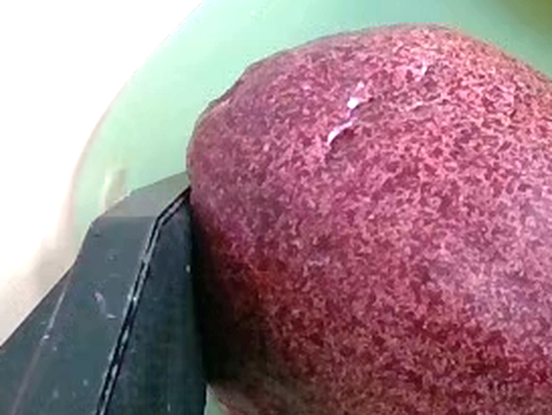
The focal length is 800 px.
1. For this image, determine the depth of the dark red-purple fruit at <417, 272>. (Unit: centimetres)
7.5
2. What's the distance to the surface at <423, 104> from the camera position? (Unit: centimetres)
8.4
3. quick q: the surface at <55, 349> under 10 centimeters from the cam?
yes
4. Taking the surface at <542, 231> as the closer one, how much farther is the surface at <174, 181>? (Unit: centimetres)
2.1
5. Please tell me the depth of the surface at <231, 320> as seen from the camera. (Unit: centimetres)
8.6
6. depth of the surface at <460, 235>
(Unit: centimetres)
7.6
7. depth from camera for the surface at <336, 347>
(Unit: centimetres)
7.8
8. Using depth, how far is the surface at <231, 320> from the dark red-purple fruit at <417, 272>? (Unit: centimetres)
2.2
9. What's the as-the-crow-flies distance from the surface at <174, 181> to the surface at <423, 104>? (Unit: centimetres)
3.2
